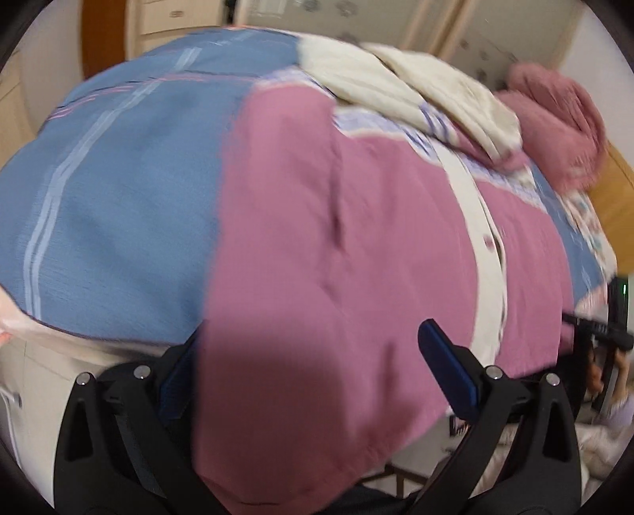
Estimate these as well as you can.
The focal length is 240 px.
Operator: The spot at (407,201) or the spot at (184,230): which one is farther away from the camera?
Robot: spot at (407,201)
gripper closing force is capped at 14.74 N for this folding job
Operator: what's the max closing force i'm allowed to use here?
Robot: 14.74 N
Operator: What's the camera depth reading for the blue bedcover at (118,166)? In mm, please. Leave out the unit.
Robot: 142
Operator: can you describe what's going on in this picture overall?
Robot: a pink piece of clothing with a cream strip down it is spread over a bed and hangs off the near edge, with black gripper jaws in the foreground. the bed has a blue cover with pale stripes, and a rolled-up pink fuzzy bundle sits at the far right. part of a hand holding a black device shows at the right edge.
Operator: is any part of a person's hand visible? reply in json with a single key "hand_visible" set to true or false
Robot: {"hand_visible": true}
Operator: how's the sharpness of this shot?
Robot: a bit soft and blurry
